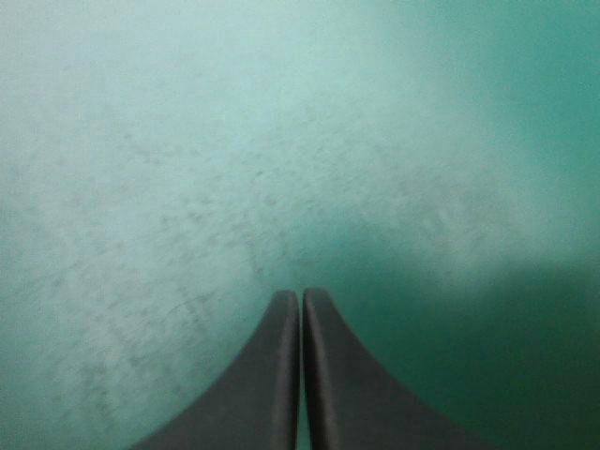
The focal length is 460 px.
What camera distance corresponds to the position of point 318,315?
100 millimetres

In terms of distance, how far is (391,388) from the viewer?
0.074 meters

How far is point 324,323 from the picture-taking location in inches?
3.81

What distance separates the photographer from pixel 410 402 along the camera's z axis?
7.0 centimetres
